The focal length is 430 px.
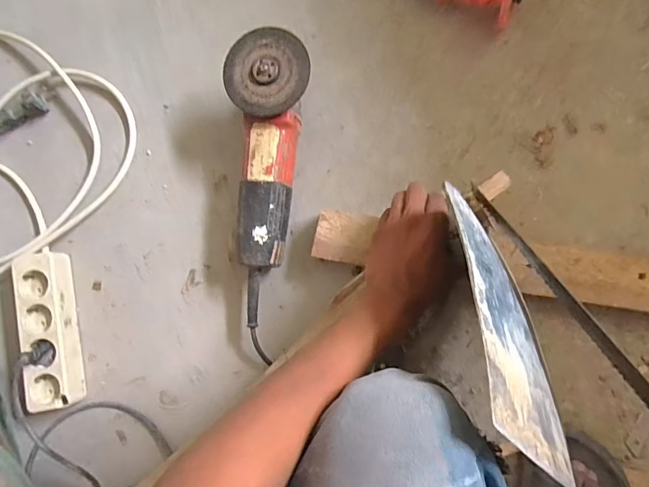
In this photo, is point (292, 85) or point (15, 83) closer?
point (292, 85)

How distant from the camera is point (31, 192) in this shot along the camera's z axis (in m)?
0.603

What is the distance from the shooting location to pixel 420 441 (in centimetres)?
25.5

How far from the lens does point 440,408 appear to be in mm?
269

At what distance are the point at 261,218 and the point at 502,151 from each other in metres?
0.303

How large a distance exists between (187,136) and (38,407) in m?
0.403

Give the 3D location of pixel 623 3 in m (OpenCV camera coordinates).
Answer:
(0.355, -0.285, 0.506)

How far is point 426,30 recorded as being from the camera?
1.772 feet

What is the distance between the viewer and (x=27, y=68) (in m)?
0.620

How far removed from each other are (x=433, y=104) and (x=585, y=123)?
0.177 m

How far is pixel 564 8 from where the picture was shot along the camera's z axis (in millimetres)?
514

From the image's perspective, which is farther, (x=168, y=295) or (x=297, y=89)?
(x=168, y=295)

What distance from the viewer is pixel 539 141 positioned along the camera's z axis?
50.9cm

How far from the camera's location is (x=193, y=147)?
1.883ft

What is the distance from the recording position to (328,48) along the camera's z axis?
0.554 meters

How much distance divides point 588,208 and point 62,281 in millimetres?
672

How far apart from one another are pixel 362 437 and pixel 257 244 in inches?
11.07

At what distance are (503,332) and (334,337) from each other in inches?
5.25

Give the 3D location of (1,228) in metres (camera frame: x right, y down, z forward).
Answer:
(-0.481, -0.023, 0.636)

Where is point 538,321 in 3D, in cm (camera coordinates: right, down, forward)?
(25.6, 9.3, 50.9)
